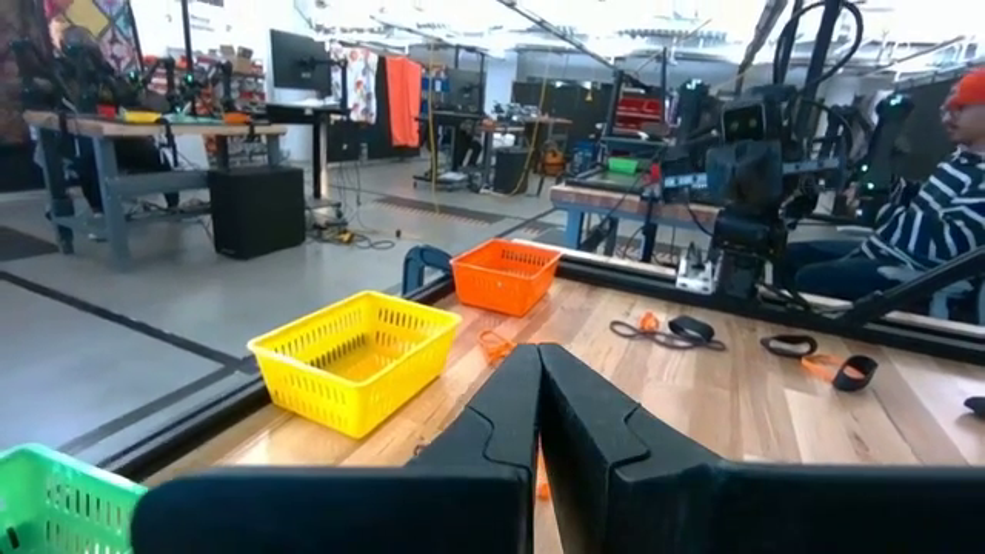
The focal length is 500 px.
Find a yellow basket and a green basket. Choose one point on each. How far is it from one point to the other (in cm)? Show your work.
Yellow basket: at (354, 359), depth ≈ 48.3 cm
Green basket: at (66, 500), depth ≈ 24.9 cm
Offset in the image plane ≈ 8.7 cm
Depth offset = 48.3 - 24.9 = 23.4 cm
Distance = sqrt(offset in the image plane^2 + depth offset^2) = sqrt(8.7^2 + 23.4^2) = 25.0 cm
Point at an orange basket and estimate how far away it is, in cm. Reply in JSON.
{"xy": [525, 262], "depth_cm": 77.2}
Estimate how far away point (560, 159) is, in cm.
528.1
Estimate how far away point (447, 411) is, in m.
0.422
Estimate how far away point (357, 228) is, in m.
4.325
